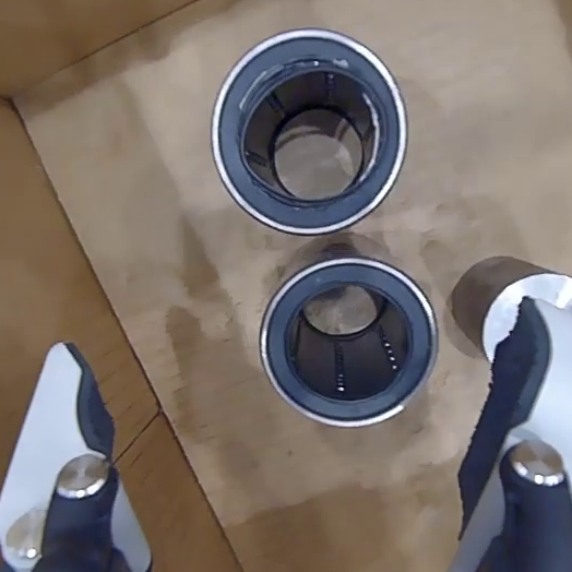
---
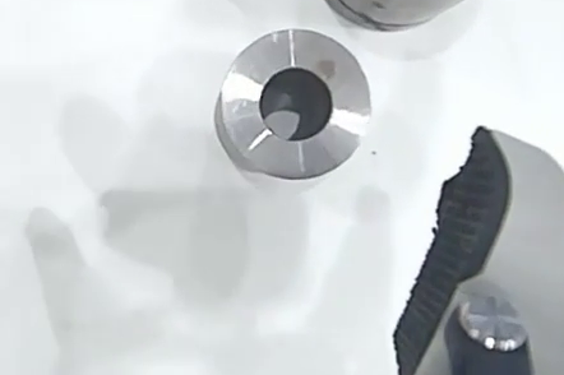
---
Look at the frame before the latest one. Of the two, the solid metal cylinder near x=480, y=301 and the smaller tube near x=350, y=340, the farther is the smaller tube.
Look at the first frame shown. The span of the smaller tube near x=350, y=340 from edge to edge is 0.05 metres.
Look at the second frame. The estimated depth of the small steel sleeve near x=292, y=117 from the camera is 0.16 metres.
